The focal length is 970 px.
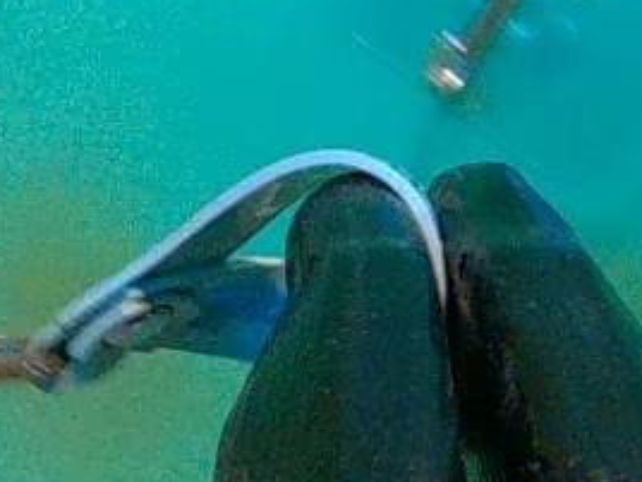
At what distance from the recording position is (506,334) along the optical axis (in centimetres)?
7.1

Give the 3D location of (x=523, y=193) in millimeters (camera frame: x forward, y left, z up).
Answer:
(88, -19, 4)

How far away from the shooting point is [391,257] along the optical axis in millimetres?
77

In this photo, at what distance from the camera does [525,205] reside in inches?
3.36

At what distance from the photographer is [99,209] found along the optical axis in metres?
0.18

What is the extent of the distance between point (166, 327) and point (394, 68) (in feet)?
0.21

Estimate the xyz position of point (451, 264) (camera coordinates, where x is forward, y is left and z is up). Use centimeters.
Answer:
(8.2, -1.1, -0.2)

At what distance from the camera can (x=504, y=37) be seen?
0.469 feet

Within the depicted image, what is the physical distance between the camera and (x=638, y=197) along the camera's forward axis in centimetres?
14.4

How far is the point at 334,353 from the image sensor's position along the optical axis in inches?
2.68

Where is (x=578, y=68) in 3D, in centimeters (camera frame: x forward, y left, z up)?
(14.1, -3.8, 2.6)

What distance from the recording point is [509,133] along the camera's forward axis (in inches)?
5.86

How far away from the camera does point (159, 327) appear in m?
0.11

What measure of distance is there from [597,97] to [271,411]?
9.3 centimetres
